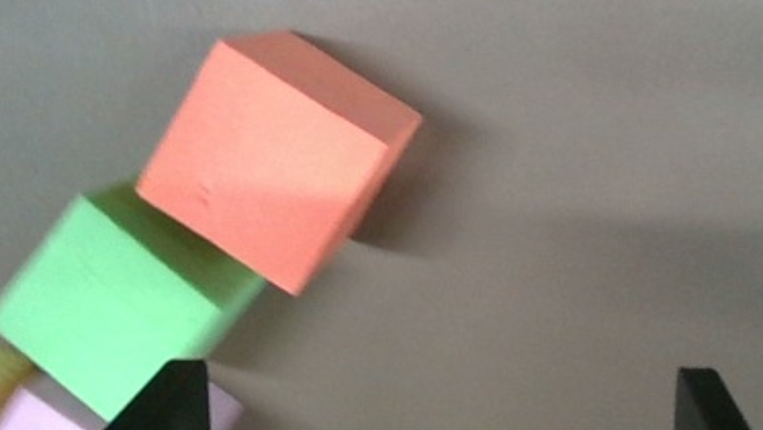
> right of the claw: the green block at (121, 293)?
no
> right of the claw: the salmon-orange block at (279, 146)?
no
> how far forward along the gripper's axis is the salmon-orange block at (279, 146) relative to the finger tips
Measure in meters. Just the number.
0.088
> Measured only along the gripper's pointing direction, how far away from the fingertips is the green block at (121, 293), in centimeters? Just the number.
9.7
